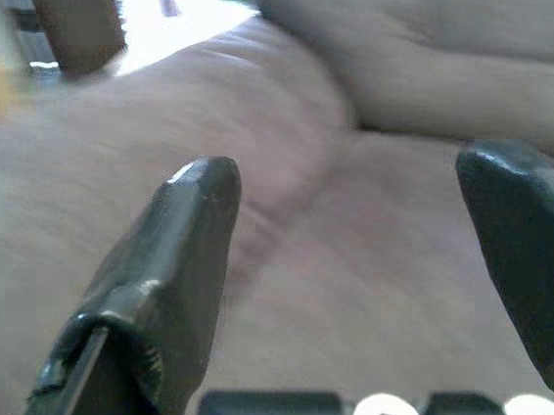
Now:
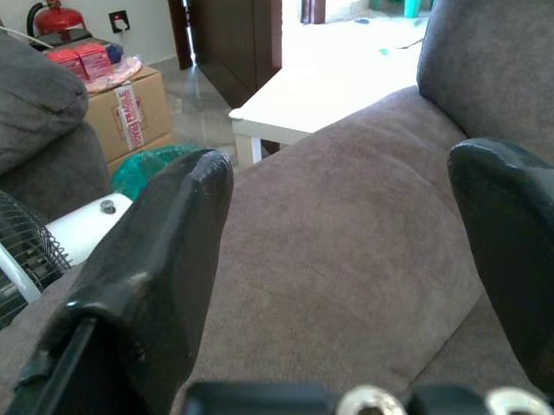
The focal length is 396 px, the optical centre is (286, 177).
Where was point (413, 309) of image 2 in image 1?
[251, 152]
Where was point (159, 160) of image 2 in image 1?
hidden
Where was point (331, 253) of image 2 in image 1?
[162, 112]
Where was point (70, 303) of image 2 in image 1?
on the gripper
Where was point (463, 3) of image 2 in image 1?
out of view
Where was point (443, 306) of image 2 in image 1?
[282, 155]
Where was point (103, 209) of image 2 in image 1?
out of view
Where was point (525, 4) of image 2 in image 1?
out of view
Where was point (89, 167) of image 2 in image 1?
out of view
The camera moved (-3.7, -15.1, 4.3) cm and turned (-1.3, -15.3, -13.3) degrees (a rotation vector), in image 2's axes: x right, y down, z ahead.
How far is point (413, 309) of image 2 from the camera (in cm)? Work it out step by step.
Match in image 1: (251, 152)
Lens distortion: small
Corrected for the turn = (251, 152) rotated by (1.3, 15.3, 13.3) degrees = (365, 147)
Parallax in y = 147 − 309 = -162 px
Pixels from centre = 147 − 177 = -30 px
Depth = (focal length × move down − pixels from centre × move ahead) / parallax = (396 × (-15.1) − (-30) × 4.3) / (-162) = (-5979.6 − (-129)) / (-162) = -5850.6 / (-162) = 36.1 cm
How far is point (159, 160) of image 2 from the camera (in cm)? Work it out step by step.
Match in image 1: hidden, so can't triangulate
Depth ≈ 98.8 cm
